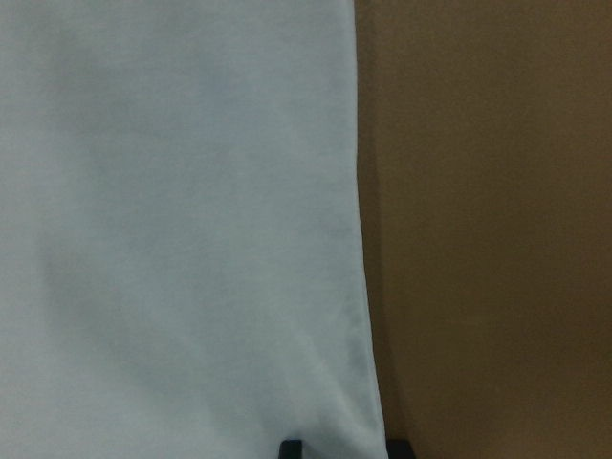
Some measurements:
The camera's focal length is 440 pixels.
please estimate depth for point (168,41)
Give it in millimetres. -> 141 mm.
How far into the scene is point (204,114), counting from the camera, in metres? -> 0.142 m.
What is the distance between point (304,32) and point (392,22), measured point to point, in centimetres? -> 2.8 cm.
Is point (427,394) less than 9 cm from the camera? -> No.
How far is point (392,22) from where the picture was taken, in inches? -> 5.4 in.
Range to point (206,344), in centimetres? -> 14.7 cm.
